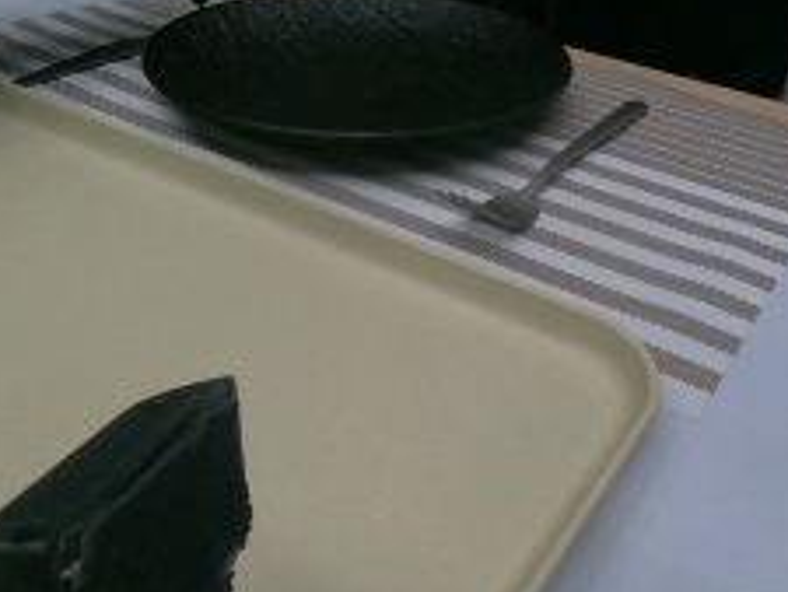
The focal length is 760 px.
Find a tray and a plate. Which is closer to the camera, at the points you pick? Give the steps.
Tray: at (12, 310), depth ≈ 23.9 cm
Plate: at (362, 64), depth ≈ 40.2 cm
Depths: 23.9 < 40.2
Closer: tray
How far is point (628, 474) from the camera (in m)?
0.209
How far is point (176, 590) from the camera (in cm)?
7.4
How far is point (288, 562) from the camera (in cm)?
17.8
